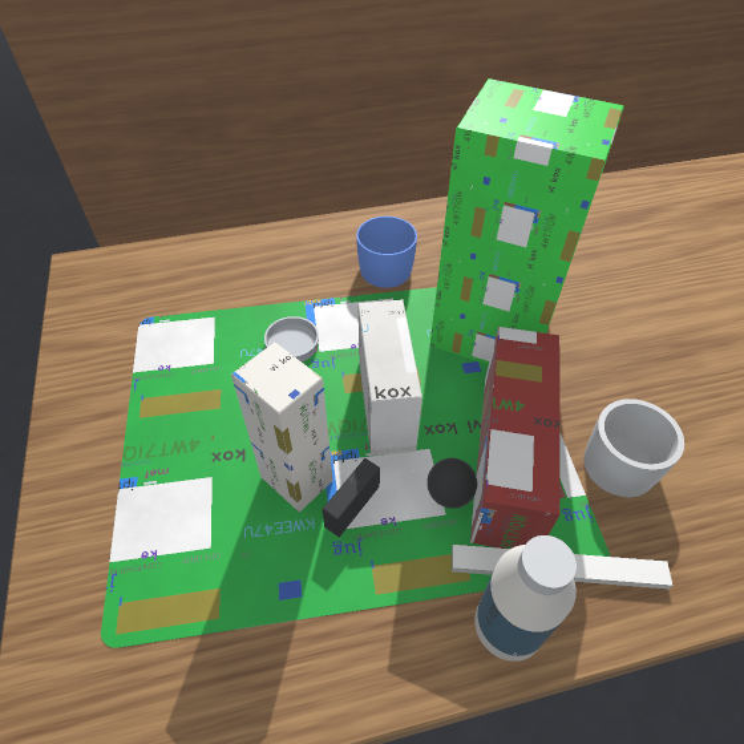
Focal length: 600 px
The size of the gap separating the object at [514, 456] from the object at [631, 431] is 3.5 cm.
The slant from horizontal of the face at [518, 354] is 0°.
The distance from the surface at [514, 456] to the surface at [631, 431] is 14.5 cm.
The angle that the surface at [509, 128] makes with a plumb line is 90°.
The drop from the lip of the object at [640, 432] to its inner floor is 4.8 cm.
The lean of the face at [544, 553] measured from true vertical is 90°.
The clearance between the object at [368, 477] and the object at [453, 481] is 3.8 cm.
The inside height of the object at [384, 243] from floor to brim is 4.7 cm.
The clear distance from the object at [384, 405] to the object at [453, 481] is 2.8 cm.
